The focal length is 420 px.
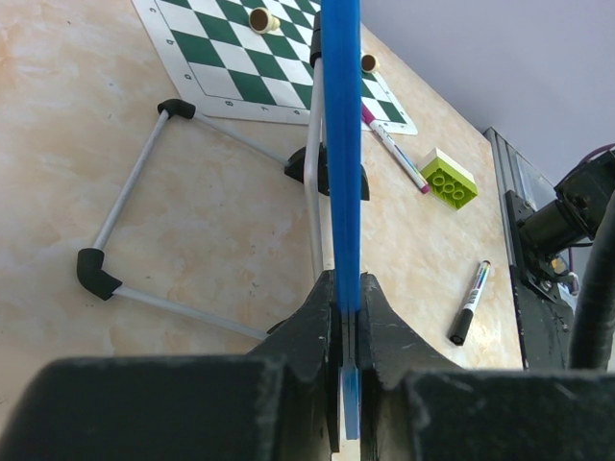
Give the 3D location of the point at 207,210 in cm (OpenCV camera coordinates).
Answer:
(-6.2, -1.2, 26.6)

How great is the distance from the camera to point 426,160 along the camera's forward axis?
1.548 feet

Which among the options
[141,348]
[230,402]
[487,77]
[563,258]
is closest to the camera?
[230,402]

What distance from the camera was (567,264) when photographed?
58.2 cm

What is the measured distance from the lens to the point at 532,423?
0.035m

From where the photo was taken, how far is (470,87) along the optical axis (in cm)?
73.4

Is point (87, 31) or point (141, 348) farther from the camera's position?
point (87, 31)

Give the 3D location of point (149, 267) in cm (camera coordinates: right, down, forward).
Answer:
(-8.1, 1.9, 22.4)

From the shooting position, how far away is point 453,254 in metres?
0.415

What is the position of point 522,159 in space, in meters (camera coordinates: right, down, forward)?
(0.422, -0.139, 0.776)

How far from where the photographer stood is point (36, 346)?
0.582ft

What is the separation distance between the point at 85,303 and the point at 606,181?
504 mm

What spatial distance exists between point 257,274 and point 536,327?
0.335m

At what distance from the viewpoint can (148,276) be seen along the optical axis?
0.220 meters

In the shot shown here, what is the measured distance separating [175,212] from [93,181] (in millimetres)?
44

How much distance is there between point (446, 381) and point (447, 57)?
78.3 centimetres

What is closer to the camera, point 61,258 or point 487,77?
point 61,258

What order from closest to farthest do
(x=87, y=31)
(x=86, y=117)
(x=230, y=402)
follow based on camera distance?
(x=230, y=402)
(x=86, y=117)
(x=87, y=31)

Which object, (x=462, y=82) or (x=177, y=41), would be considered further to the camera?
(x=462, y=82)

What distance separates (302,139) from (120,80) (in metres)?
0.147

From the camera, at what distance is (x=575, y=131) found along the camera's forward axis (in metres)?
0.729

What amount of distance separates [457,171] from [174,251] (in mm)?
344

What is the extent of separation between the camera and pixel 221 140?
0.310 metres
